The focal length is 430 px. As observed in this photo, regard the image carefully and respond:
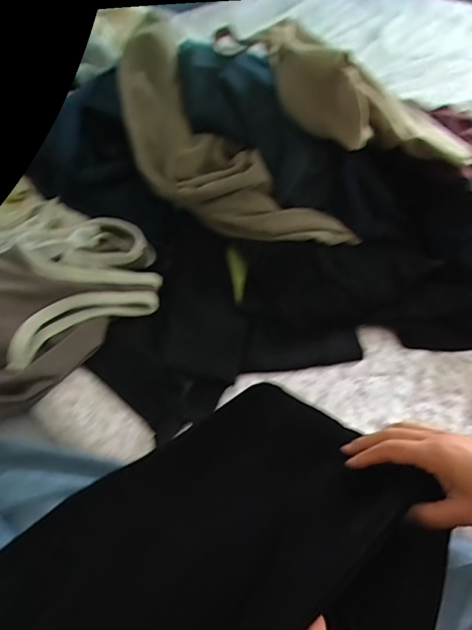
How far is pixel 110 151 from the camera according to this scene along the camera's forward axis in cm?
64.9

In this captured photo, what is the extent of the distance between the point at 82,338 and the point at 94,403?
95mm

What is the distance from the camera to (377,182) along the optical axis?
0.675 meters

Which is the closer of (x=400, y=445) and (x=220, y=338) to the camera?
(x=400, y=445)

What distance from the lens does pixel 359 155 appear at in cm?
66.6

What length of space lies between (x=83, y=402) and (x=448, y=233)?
0.579m

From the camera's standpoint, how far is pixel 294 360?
588mm

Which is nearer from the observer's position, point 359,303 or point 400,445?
point 400,445

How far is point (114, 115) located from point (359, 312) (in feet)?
1.577

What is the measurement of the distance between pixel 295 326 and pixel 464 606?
0.370 m

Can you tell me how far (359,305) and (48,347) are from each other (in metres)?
0.433

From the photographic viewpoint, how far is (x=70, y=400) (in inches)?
21.19

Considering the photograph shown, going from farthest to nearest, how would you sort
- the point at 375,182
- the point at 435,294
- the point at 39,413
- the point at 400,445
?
the point at 375,182
the point at 435,294
the point at 39,413
the point at 400,445

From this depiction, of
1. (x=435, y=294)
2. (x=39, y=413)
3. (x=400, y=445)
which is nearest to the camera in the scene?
(x=400, y=445)

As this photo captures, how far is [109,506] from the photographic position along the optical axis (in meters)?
0.387

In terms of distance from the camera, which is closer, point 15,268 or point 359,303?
point 15,268

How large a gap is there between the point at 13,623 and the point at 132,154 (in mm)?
584

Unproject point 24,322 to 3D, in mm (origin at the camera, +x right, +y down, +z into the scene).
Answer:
(-273, 10, 554)

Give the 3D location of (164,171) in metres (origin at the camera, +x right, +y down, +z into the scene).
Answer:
(-0.107, -0.212, 0.636)

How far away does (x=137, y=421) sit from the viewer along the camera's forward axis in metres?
0.525

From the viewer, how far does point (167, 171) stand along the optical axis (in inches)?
25.07

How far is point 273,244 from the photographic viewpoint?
2.111 ft

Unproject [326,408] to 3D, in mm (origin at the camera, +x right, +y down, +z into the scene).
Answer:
(112, 117, 536)
